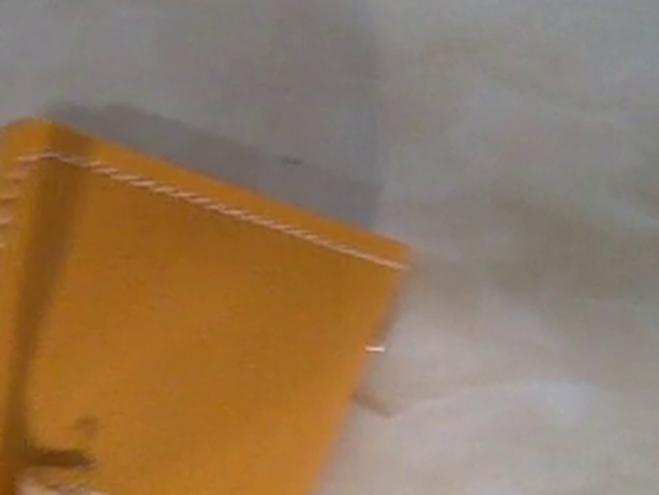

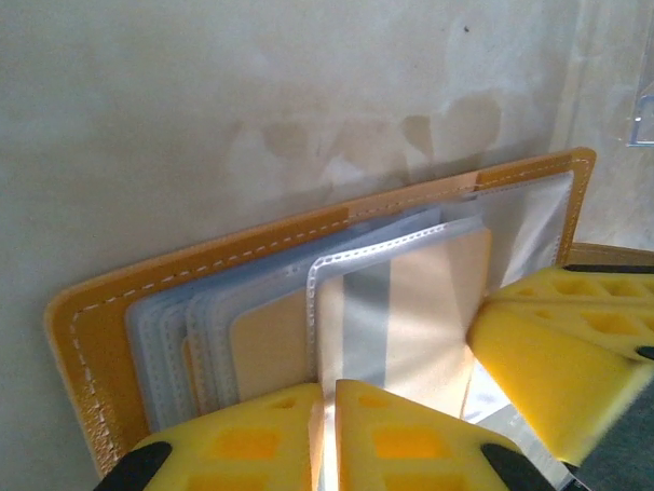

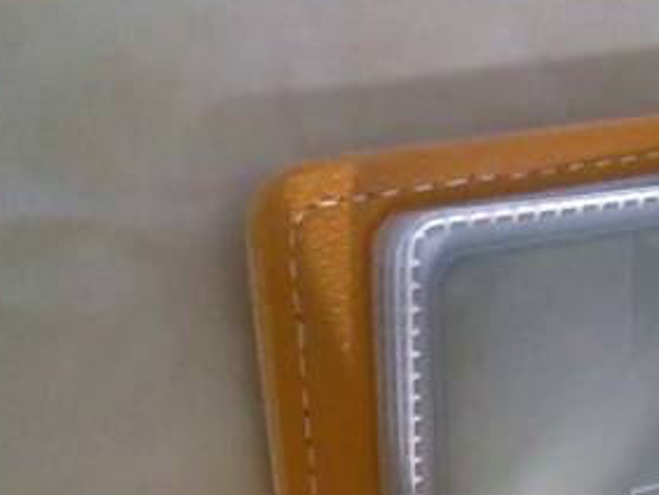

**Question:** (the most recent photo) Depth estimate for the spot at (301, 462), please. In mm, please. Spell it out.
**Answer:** eighty-three millimetres

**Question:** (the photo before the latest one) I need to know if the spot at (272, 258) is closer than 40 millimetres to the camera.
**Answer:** nope

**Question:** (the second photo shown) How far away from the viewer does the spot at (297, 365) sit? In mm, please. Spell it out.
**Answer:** eighty-four millimetres

